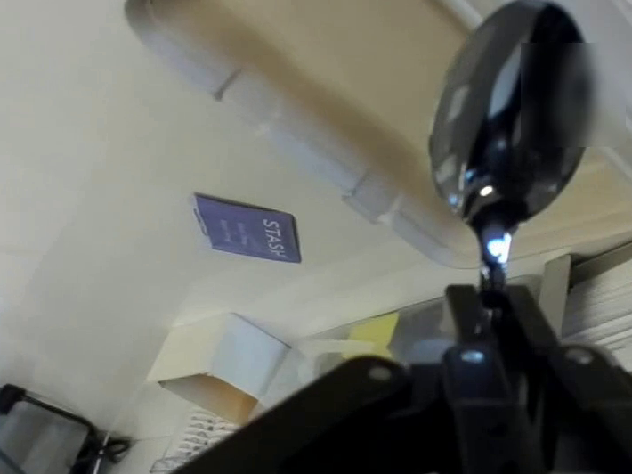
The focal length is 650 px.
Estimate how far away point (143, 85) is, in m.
0.369
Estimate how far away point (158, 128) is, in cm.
40.2
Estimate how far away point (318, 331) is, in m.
0.606
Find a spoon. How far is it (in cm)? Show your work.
Pixel: (482, 119)
Endpoints: (433, 124), (576, 167)
Apparent span = √((576 − 433)² + (167 − 124)²) = 149 px
Physical span ≈ 3.8 cm
Depth = focal length × physical span ÷ apparent span = 650 × 3.8 ÷ 149 = 16.6 cm
